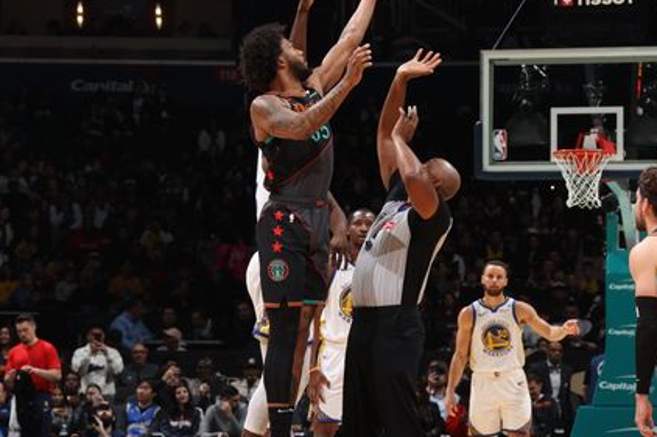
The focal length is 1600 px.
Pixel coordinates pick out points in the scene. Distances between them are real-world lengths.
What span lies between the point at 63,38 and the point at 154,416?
10649 millimetres

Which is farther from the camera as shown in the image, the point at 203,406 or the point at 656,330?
the point at 203,406

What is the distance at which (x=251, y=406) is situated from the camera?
29.9 ft

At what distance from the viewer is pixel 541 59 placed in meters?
15.5

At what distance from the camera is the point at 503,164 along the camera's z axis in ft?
51.7

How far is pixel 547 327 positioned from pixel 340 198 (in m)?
12.5

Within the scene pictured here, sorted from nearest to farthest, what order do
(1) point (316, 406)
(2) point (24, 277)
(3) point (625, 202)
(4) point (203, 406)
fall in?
(1) point (316, 406) < (3) point (625, 202) < (4) point (203, 406) < (2) point (24, 277)

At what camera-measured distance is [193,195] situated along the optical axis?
83.9ft

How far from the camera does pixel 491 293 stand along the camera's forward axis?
526 inches

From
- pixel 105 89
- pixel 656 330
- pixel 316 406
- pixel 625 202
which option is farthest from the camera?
pixel 105 89

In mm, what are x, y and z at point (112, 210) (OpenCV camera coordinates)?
(-3395, -123, 25101)

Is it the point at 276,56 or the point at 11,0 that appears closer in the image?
the point at 276,56

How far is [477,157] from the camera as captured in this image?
15.7 meters

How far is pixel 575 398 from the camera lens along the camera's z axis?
57.0 feet

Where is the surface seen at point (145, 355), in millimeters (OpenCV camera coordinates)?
(-2154, 1614, 18772)

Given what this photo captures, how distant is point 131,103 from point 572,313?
10.4 m

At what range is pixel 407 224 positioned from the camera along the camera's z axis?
27.2 feet

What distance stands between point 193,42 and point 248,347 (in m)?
6.95

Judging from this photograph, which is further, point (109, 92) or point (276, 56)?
point (109, 92)

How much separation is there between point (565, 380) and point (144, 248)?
28.3 ft

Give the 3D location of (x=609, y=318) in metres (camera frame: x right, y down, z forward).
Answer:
(2.68, 0.95, 15.33)

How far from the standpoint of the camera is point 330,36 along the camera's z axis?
26263mm

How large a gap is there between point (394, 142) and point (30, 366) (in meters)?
9.83
